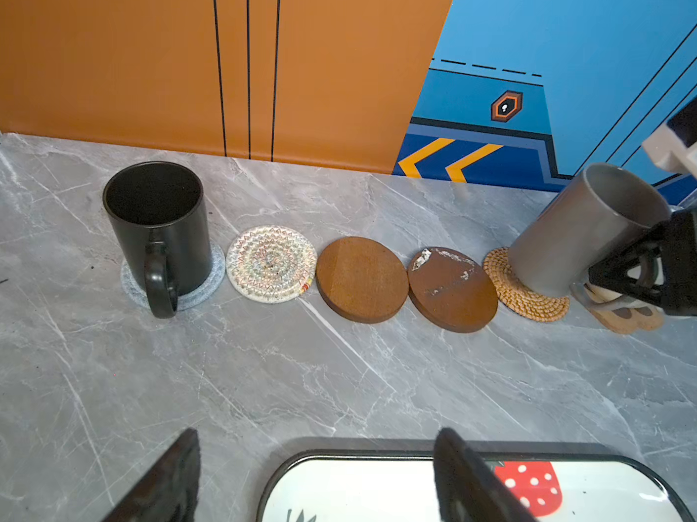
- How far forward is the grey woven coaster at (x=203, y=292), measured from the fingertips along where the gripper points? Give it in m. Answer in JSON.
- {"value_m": 0.235}
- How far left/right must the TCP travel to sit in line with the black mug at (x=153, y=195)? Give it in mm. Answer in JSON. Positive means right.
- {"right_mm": -156}
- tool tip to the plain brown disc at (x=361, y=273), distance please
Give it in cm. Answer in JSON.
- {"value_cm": 29.8}
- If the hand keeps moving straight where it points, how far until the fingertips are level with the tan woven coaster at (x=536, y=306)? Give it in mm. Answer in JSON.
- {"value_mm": 270}
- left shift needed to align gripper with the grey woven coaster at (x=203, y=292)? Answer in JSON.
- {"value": true}
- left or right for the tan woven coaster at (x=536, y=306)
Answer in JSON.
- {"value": "right"}
